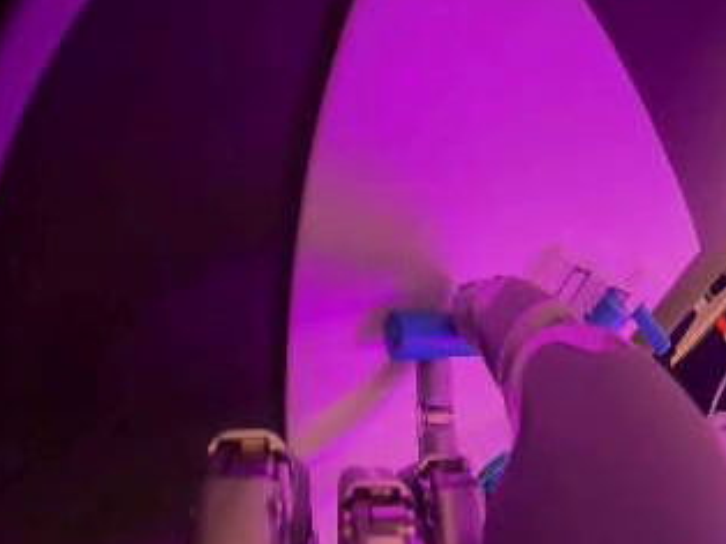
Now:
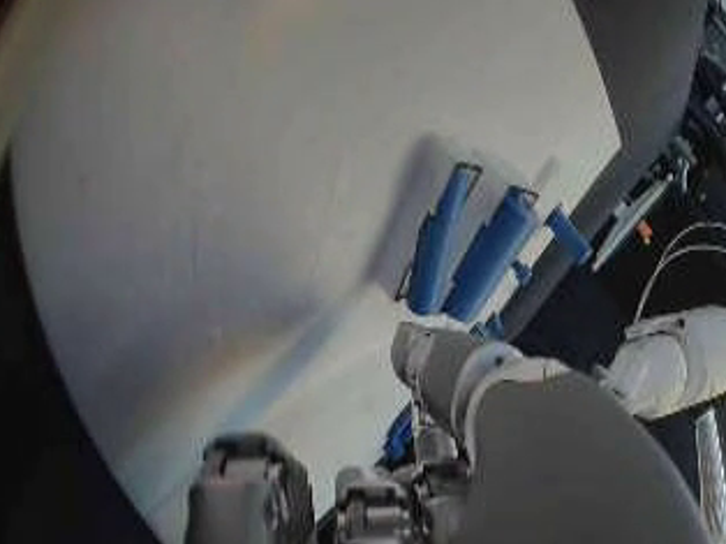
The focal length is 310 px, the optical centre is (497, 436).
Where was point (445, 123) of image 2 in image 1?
[563, 233]
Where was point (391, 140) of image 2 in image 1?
[527, 241]
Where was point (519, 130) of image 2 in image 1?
[615, 238]
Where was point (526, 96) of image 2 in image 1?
[622, 212]
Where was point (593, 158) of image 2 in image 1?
[674, 257]
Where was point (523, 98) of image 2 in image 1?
[620, 214]
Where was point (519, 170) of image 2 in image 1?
[613, 270]
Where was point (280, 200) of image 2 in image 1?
[451, 270]
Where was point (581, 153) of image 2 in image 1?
[664, 256]
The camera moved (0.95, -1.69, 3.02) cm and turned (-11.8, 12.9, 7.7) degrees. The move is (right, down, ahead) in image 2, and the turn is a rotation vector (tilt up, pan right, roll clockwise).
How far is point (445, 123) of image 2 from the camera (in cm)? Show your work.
Same point in image 1: (563, 233)
Lens distortion: too large to triangulate
Estimated depth: about 8.9 cm
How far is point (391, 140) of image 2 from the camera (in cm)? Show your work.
Same point in image 1: (527, 241)
Lens distortion: too large to triangulate
Estimated depth: about 7.9 cm
